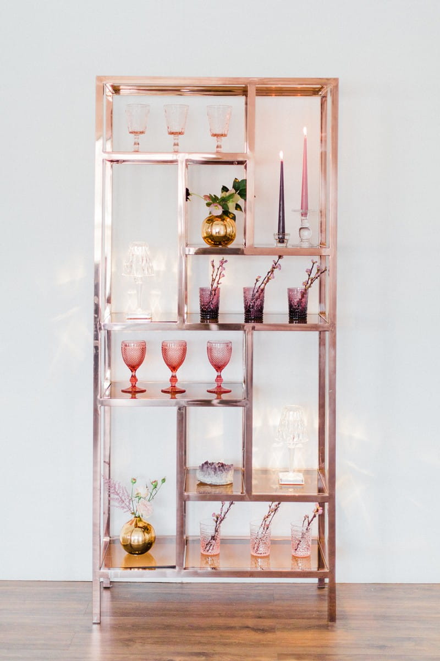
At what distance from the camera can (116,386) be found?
2658 millimetres

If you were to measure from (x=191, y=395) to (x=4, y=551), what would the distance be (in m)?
1.03

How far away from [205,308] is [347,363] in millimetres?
647

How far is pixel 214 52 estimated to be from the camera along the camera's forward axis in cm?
266

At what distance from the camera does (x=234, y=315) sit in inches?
104

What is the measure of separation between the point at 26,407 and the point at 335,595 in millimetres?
1374

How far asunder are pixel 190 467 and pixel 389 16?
6.28ft

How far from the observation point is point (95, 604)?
96.0 inches

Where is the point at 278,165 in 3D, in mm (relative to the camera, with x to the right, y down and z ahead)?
(227, -645, 2715)

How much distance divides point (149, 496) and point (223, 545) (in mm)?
352

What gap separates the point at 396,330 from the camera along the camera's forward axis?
8.99ft

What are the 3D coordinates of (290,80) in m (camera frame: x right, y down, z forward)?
(0.24, -0.85, 2.37)

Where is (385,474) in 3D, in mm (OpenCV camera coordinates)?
(663, 575, 2771)

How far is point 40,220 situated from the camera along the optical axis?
2721mm

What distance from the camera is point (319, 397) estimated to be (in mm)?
2725

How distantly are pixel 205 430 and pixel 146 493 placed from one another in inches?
13.3

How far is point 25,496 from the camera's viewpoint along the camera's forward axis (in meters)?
2.78

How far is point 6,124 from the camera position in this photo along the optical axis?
2.70 m
